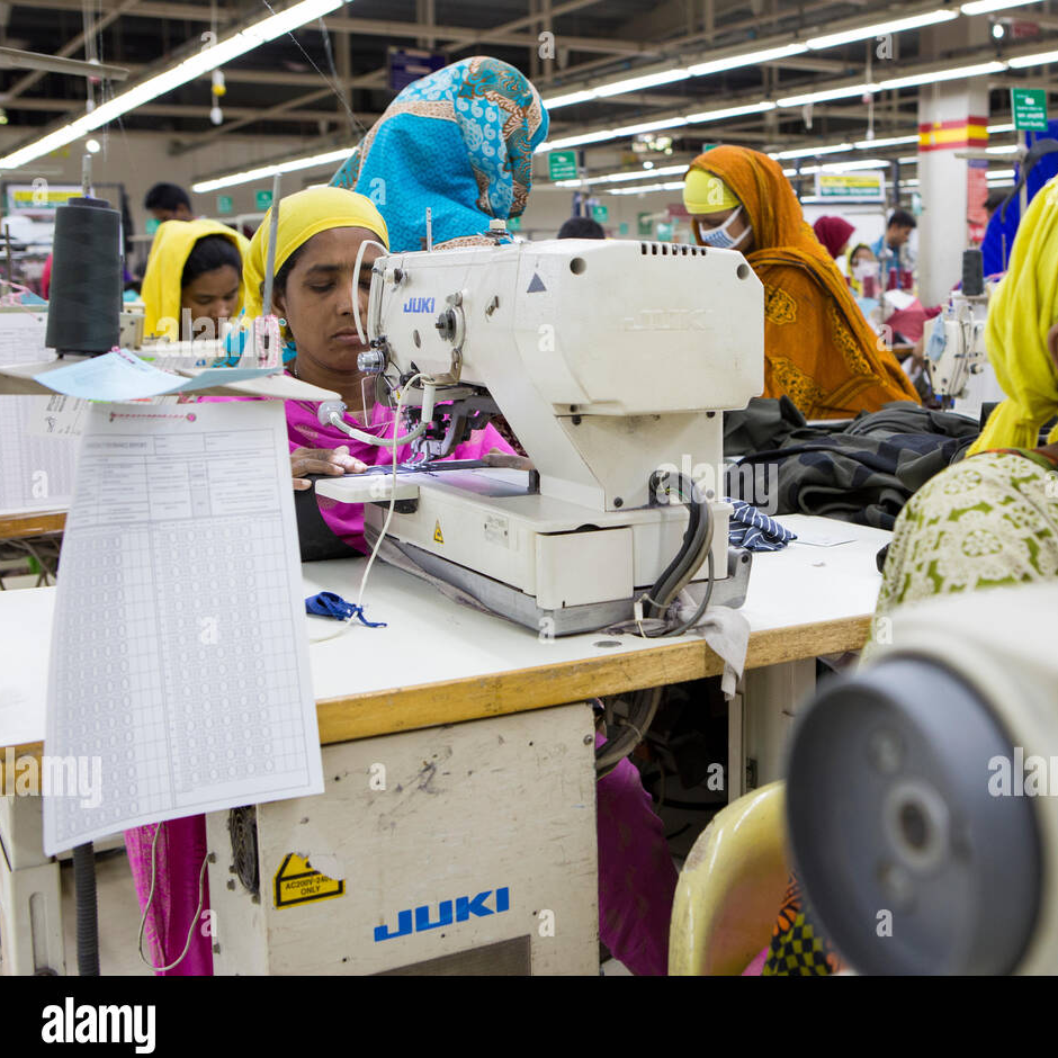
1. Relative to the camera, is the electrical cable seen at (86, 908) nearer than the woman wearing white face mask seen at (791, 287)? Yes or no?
Yes
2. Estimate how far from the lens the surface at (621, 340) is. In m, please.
1.85
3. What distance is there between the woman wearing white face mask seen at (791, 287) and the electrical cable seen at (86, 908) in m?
1.98
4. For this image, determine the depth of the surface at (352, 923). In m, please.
1.72
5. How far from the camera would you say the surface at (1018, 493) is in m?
1.55
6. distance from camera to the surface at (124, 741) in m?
1.59
